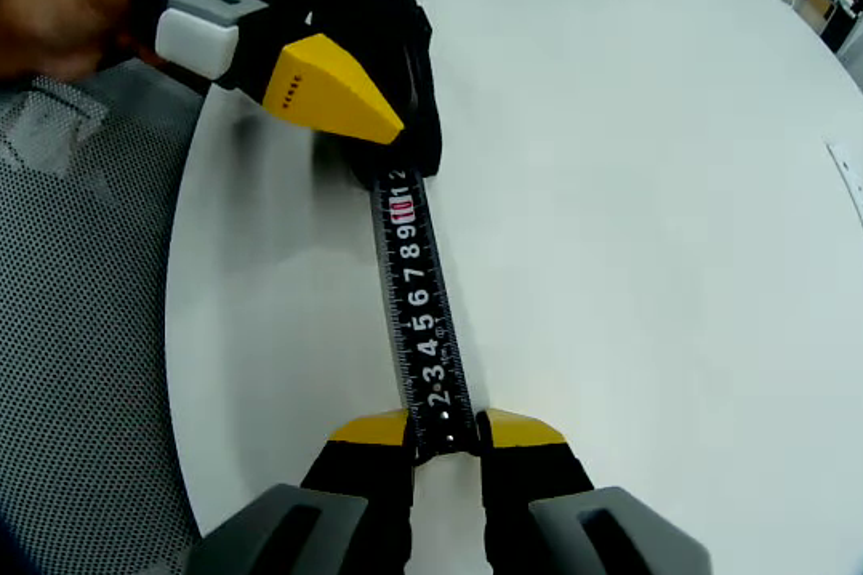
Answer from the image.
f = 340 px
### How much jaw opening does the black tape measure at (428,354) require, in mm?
23 millimetres

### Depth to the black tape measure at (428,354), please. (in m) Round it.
0.12 metres

